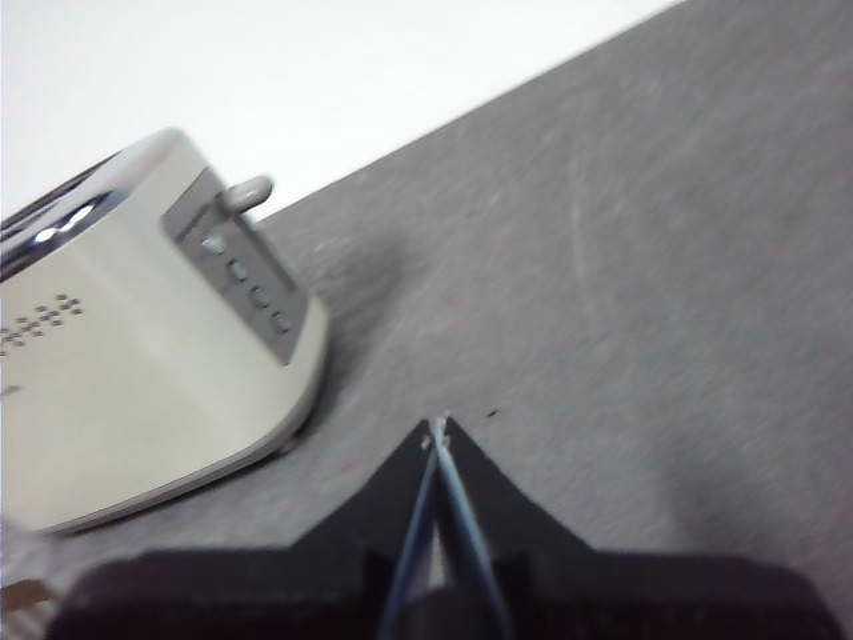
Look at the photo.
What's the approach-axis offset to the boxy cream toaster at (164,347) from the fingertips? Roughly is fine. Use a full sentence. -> Along where the gripper points, the separation between its tips and the boxy cream toaster at (164,347) is 18 centimeters.
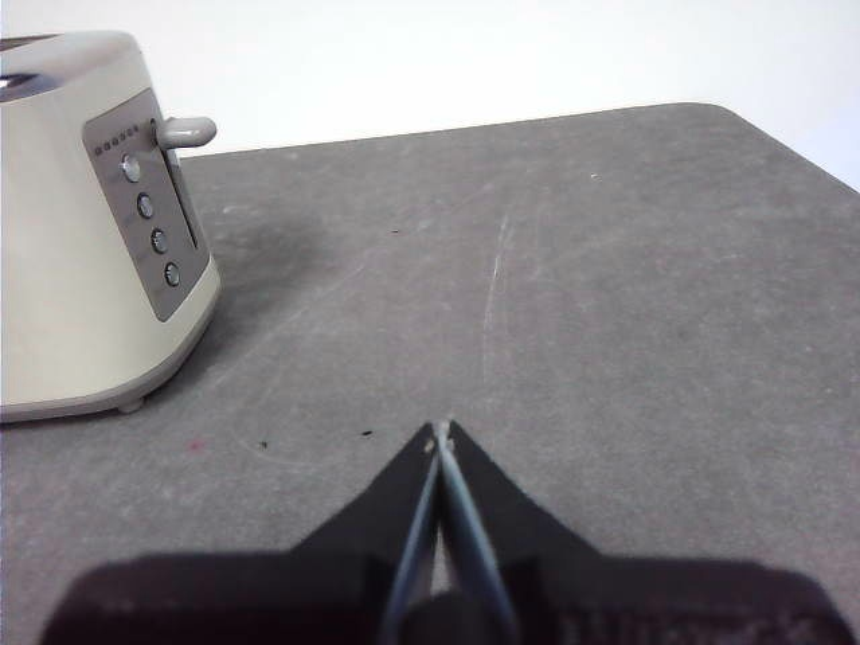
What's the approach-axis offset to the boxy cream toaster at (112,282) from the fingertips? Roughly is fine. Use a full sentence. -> Along where the gripper points, the separation between its tips and the boxy cream toaster at (112,282) is 19 centimeters.
